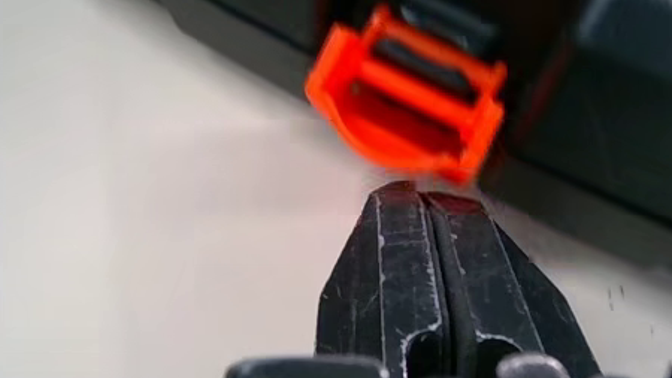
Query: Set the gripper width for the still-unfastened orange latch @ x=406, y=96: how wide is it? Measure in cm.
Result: About 2.9 centimetres.
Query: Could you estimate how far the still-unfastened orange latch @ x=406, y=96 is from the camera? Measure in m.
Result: Close to 0.089 metres.
